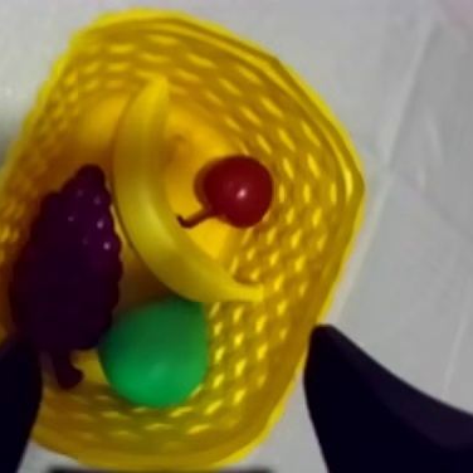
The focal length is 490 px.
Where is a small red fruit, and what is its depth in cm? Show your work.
Location: (238, 189)
Edge pixels: (195, 191), (272, 191)
Size in the image = 272 − 195 = 77 px
Real size ≈ 5.0 cm
Distance = focal length × real size / size in the image = 490 × 5.0 / 77 = 31.8 cm
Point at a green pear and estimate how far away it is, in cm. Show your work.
Location: (156, 349)
Edge pixels: (98, 352), (208, 352)
Size in the image = 208 − 98 = 110 px
Real size ≈ 6.4 cm
Distance = focal length × real size / size in the image = 490 × 6.4 / 110 = 28.5 cm
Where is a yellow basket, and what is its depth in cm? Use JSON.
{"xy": [336, 164], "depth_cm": 26.5}
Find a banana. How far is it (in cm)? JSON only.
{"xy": [152, 201], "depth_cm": 28.8}
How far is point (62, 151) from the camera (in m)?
0.281
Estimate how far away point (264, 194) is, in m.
0.301
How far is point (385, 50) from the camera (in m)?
0.382
